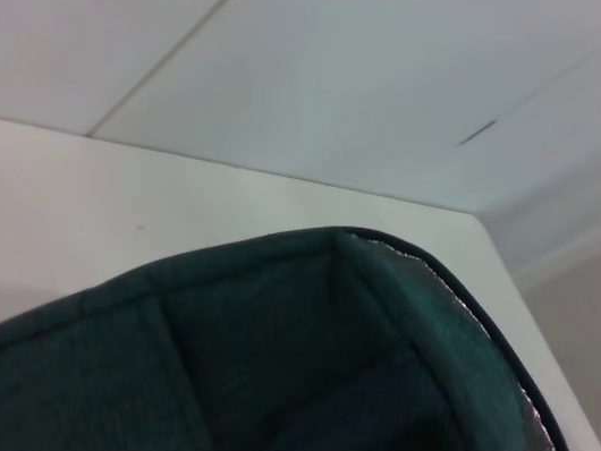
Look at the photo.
Check if pixel (331, 154) is closer to camera than pixel (556, 247). Return JSON.
=> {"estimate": true}
Range to pixel (407, 115)? Answer in meters. Return JSON.
=> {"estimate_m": 0.598}
How far does pixel (203, 58) lie from the point of view of this shot? Answer in meters. Return JSON.
=> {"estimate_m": 0.434}
how far is pixel (573, 426) from pixel (565, 272) in real life
Answer in meters. Return JSON.
=> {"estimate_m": 0.726}
Find the depth of pixel (573, 426). Answer in meters. Return JSON.
=> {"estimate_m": 0.831}
